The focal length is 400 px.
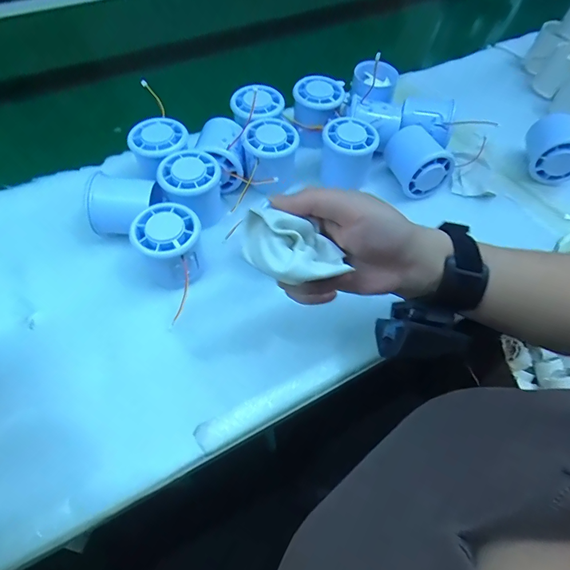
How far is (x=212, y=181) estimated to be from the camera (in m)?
0.36

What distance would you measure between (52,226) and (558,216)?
534mm

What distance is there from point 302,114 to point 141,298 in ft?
0.89

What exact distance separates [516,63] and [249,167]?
476 mm

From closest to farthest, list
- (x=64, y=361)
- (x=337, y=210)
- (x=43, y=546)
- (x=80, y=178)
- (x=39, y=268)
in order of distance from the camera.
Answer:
(x=337, y=210)
(x=43, y=546)
(x=64, y=361)
(x=39, y=268)
(x=80, y=178)

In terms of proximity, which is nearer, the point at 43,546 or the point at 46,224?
the point at 43,546

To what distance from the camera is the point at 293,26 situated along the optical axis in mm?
900

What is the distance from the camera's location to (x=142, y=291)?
1.138 feet

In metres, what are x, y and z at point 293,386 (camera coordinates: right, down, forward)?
(0.007, 0.082, 0.322)

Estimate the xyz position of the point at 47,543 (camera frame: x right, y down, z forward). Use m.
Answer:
(-0.155, 0.169, 0.258)

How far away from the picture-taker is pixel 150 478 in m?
0.28

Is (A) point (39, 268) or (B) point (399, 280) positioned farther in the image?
(A) point (39, 268)

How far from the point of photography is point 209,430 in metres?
0.30

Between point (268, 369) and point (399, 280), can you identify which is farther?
point (268, 369)

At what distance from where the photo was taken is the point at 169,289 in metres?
0.34

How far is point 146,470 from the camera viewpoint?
28.5cm

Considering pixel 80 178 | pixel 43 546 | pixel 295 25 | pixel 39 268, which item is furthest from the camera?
pixel 295 25

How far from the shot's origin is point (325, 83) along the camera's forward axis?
1.433 ft

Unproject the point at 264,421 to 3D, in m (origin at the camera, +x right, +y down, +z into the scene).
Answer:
(-0.016, 0.106, 0.307)

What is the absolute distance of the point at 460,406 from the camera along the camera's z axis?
0.23 m

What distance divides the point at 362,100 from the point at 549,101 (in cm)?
31.1

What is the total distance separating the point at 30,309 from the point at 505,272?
15.16 inches

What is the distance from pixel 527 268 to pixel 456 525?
0.20 metres
